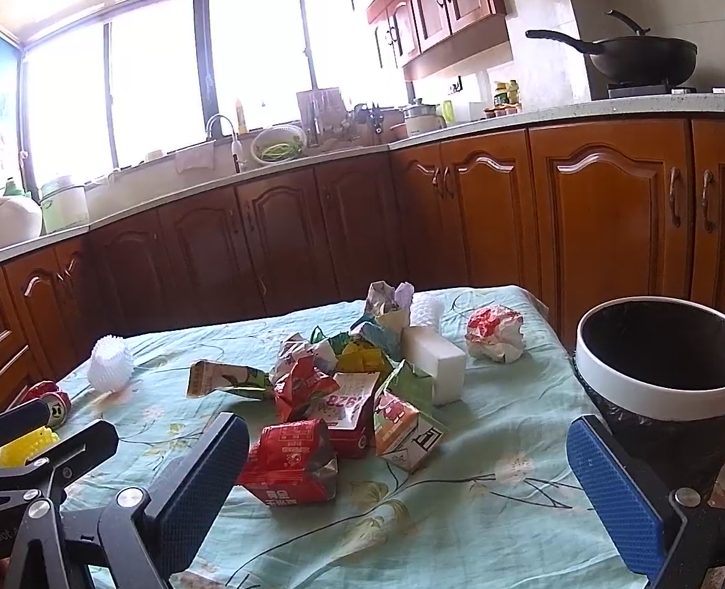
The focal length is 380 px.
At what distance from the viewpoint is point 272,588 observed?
17.5cm

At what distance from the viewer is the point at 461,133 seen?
1.104 metres

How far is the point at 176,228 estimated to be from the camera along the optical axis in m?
1.480

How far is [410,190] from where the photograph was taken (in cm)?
158.9

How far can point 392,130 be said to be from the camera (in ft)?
6.502

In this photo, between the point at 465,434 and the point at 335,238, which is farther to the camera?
the point at 335,238

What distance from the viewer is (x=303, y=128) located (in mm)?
1919

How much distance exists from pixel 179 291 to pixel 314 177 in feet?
2.520

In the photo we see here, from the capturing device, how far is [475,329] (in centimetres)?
38.2

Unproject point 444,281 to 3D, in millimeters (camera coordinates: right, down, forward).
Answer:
(334, -54, 1533)

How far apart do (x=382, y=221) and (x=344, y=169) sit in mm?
300

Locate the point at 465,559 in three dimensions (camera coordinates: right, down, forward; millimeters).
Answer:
(55, 153, 176)

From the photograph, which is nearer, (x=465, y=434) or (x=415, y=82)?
(x=465, y=434)

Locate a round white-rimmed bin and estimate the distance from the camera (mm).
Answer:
[668,377], 345 mm

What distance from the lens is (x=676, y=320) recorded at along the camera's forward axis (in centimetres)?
33.2

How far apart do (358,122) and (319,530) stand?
80.97 inches

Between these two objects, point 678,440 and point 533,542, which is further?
point 678,440

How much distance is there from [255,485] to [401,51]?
7.098ft
